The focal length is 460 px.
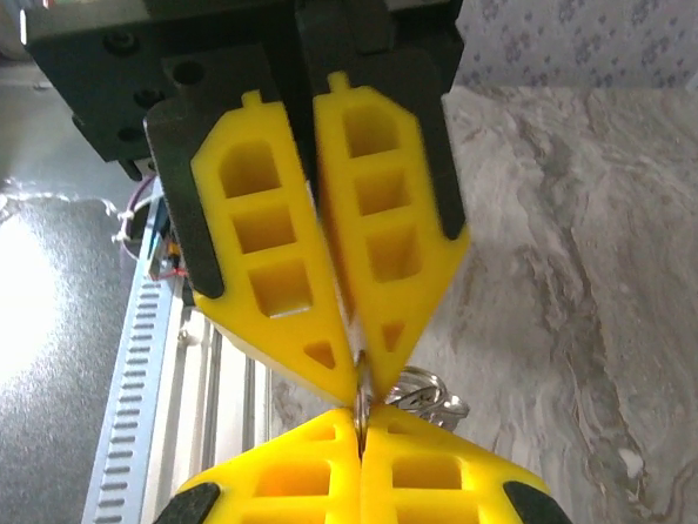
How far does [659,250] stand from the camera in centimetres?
50.5

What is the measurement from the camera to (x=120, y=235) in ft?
1.525

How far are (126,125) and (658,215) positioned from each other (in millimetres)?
602

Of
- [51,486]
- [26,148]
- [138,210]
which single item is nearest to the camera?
[51,486]

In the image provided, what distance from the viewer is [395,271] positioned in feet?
0.333

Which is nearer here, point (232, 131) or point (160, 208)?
point (232, 131)

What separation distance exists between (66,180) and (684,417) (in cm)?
65.6

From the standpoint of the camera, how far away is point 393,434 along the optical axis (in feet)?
0.262

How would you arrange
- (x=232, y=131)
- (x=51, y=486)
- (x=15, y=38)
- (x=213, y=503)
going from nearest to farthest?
(x=213, y=503), (x=232, y=131), (x=51, y=486), (x=15, y=38)

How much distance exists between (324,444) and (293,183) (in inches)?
1.85

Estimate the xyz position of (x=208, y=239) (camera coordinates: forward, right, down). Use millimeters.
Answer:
(85, -26, -4)

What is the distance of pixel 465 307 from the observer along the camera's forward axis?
0.446 m

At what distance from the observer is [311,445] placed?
0.248 feet

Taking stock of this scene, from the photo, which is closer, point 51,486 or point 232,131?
point 232,131

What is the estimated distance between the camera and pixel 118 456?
350 millimetres

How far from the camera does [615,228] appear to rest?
0.520 metres

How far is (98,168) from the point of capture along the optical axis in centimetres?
51.9

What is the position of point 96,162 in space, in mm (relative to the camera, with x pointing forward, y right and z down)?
(525, -289, -114)

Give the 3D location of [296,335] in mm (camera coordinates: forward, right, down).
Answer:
(86, -10, 14)

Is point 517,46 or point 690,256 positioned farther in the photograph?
point 517,46

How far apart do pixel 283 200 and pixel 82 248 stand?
448 millimetres

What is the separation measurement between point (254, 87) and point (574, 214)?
52.1 centimetres

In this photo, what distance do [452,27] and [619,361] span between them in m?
0.405
